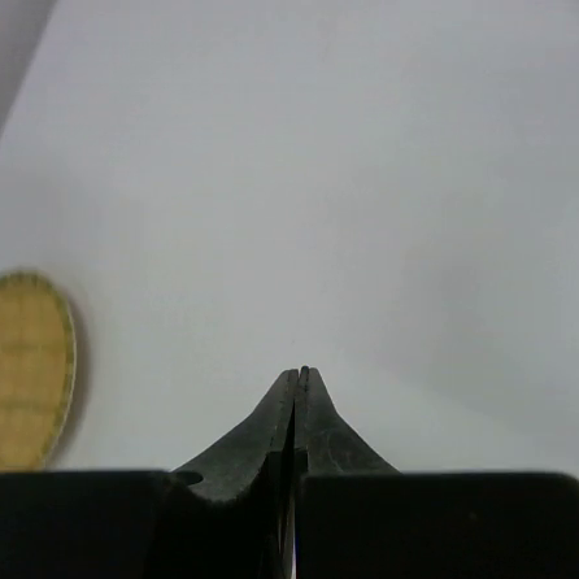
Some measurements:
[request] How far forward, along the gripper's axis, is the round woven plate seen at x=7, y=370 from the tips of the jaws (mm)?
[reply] 145 mm
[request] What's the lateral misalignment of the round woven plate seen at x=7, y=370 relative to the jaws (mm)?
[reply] left: 241 mm
